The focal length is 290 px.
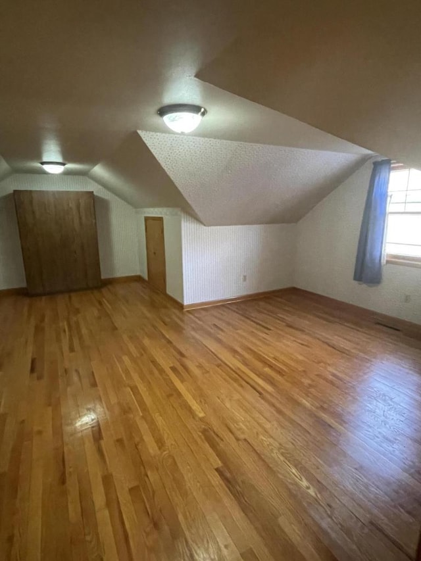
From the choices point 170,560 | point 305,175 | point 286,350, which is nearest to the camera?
point 170,560

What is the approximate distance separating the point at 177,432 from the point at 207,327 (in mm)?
1878

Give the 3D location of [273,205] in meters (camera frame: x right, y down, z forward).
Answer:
(0.95, -1.13, 4.34)

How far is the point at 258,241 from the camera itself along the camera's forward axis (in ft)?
16.1

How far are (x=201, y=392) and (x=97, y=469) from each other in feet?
3.12

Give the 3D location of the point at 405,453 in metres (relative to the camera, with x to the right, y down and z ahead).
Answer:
(1.21, 1.08, 1.79)

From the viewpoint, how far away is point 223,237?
4.55 m

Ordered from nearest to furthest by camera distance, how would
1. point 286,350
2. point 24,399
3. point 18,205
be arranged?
point 24,399, point 286,350, point 18,205

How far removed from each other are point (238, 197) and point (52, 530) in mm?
3554

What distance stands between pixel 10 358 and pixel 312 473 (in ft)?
9.89

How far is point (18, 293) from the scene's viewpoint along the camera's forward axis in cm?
524

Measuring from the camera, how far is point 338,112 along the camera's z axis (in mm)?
1602

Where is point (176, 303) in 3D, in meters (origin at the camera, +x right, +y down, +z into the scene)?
(-0.55, 0.37, 4.62)

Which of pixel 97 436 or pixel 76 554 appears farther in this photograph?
pixel 97 436

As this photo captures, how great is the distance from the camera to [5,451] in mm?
1833

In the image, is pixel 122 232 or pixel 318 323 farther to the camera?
pixel 122 232

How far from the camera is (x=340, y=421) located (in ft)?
6.78

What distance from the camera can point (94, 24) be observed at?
1040 millimetres

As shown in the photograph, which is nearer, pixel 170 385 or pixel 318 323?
pixel 170 385

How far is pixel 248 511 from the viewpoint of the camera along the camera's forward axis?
1444 millimetres

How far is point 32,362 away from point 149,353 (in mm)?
1169

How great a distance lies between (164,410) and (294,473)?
1002 mm

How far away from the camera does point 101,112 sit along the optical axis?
6.61ft
